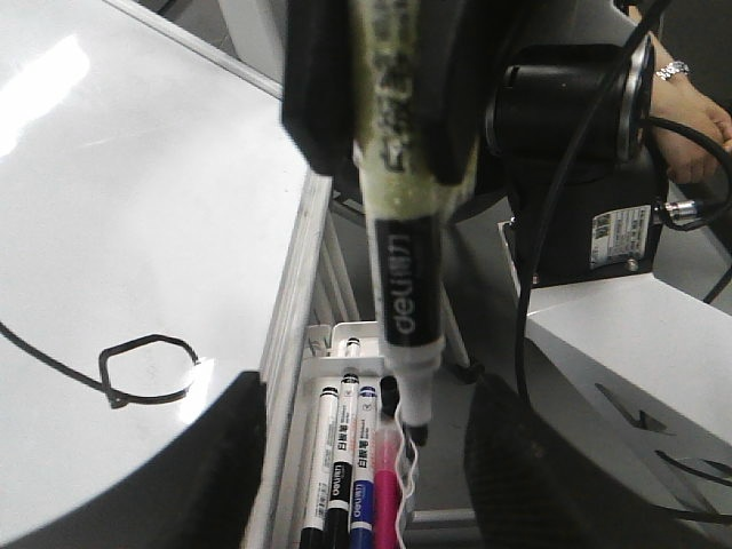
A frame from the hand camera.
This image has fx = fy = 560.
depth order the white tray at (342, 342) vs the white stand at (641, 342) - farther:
The white tray.
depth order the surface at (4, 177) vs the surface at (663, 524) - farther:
The surface at (4, 177).
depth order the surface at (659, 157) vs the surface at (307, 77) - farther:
The surface at (659, 157).
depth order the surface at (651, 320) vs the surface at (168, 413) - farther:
The surface at (651, 320).
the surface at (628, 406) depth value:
16 inches.
